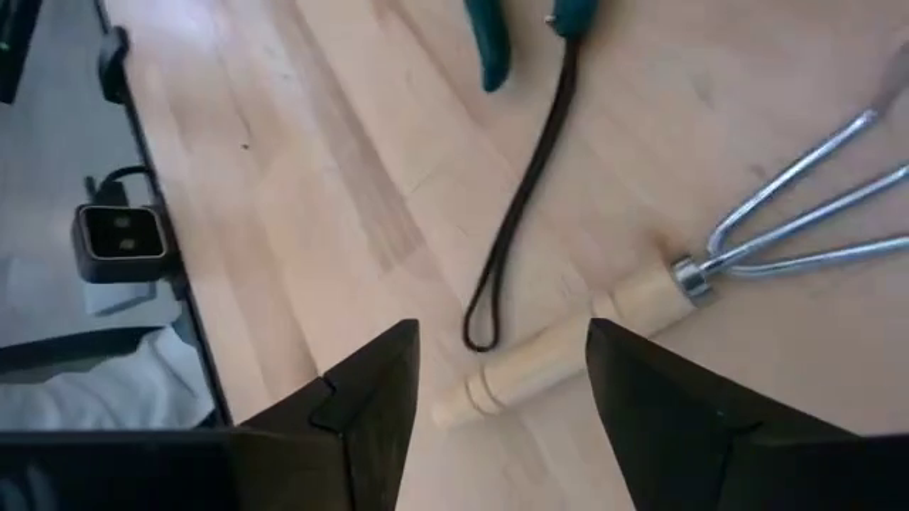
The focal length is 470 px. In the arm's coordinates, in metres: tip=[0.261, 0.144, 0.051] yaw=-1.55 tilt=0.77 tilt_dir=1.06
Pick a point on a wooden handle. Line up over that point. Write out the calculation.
Wooden handle: pixel (645, 304)
Going straight down, the gripper lands at: (590, 318)
Error right in the image ~ 0.017 m
Error up in the image ~ 0.006 m
Image right, in the arm's axes = (cos(yaw), sin(yaw)) = (cos(-1.55), sin(-1.55)) = (0.021, -1.000)
Image up, in the arm's axes = (-sin(yaw), cos(yaw)) = (1.000, 0.021)
Move = error right * image right + error up * image up = 0.017 * (0.021, -1.000) + 0.006 * (1.000, 0.021) = (0.006, -0.017) m
Goal = tip + move = (0.261, 0.144) + (0.006, -0.017) = (0.267, 0.127) m
Length of the move = sqrt(0.006**2 + (-0.017)**2) = 0.018 m
Lined up to begin with (within 0.02 m)? 0.018 < 0.02, so yes
